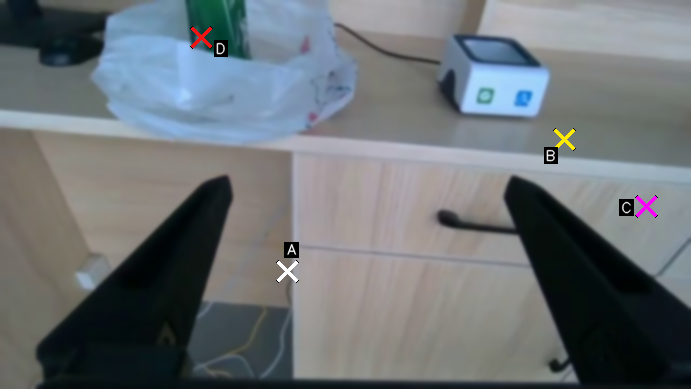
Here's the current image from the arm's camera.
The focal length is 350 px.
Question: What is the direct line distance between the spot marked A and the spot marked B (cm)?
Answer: I get 88.0cm.

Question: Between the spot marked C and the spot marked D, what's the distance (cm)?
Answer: Approximately 51.4cm.

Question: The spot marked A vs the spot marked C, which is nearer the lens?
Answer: The spot marked C, by the look of it.

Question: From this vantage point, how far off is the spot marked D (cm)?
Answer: I'd say 37.2cm.

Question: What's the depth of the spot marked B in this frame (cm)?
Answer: Roughly 36.6cm.

